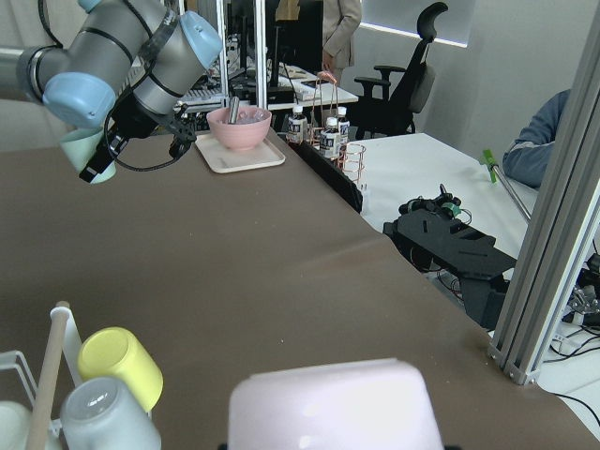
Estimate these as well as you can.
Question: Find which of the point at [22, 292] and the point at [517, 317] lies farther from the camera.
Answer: The point at [22, 292].

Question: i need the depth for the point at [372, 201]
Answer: 127.7 centimetres.

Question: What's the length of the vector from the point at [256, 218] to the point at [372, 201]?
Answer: 43.5 centimetres.

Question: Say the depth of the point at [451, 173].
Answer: 146.4 centimetres.

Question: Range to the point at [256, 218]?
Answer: 97.9 centimetres.

